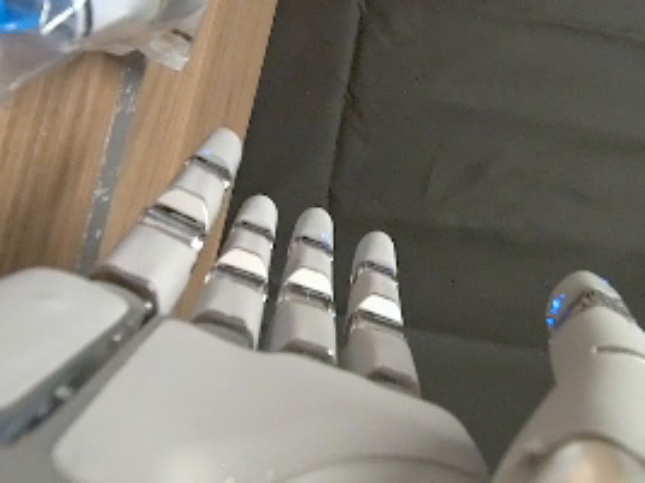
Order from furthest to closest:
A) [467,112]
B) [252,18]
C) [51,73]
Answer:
1. [467,112]
2. [252,18]
3. [51,73]

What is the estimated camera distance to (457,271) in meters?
0.511

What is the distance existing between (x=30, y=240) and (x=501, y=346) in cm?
43.2

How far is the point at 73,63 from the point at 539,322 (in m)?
0.456

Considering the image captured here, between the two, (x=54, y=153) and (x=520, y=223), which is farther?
(x=520, y=223)

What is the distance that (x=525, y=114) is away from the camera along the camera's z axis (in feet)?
1.657

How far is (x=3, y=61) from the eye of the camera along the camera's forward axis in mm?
106

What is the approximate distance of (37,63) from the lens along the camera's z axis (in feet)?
0.367

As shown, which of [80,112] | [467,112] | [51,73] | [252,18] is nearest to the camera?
[51,73]

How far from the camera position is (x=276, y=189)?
0.509 metres

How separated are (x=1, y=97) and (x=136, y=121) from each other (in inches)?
5.98

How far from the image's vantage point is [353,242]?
1.674 feet

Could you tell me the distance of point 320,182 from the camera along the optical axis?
0.509 metres

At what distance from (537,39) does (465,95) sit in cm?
8.6

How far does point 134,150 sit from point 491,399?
0.401 meters

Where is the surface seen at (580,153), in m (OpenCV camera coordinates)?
(0.252, -0.079, 0.506)

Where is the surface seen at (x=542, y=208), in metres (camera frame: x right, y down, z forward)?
(0.214, -0.029, 0.508)

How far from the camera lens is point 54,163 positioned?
0.198 metres

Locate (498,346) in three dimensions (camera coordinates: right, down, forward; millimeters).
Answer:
(172, 94, 513)

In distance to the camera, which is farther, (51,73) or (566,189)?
(566,189)

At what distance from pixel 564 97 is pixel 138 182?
0.410m

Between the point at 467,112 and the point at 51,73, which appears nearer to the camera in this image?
the point at 51,73

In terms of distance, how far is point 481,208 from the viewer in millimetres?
508
